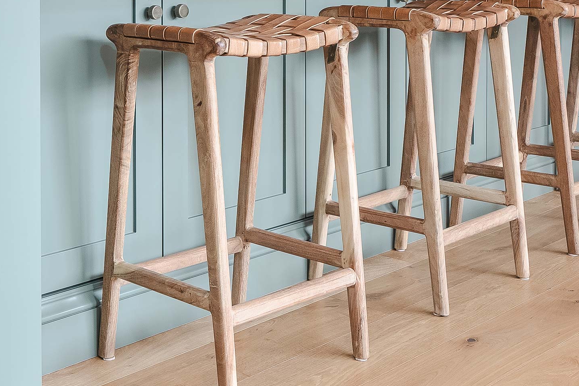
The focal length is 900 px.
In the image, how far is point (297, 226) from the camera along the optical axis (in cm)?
238

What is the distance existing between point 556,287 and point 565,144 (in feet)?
1.55

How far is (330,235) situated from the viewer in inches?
97.9

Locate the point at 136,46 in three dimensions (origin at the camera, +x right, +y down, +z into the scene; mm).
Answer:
(-300, -287, 1761)

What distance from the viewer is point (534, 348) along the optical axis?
1985 millimetres

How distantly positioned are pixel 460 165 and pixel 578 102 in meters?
0.90

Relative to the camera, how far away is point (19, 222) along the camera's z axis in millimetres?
1498

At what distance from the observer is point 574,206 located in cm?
266

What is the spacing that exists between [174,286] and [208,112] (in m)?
0.36

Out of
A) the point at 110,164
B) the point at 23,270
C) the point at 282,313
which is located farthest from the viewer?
the point at 282,313

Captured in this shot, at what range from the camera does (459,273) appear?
2.53 meters

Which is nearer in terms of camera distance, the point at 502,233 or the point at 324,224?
the point at 324,224

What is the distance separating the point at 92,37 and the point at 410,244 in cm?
133

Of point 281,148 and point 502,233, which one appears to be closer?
point 281,148

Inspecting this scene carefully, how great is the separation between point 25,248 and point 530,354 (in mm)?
1083

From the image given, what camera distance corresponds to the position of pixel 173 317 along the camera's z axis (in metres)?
2.10

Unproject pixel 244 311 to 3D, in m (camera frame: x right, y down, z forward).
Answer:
(-0.08, 0.22, 1.69)

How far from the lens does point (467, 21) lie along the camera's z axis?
2.22 m

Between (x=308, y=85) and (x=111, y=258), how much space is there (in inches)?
30.2

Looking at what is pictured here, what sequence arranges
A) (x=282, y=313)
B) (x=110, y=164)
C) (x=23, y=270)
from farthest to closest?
(x=282, y=313)
(x=110, y=164)
(x=23, y=270)

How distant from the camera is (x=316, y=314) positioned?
221cm

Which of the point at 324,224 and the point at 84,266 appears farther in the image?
the point at 324,224

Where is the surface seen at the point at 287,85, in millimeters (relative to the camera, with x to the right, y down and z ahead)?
(-7, -270, 2284)
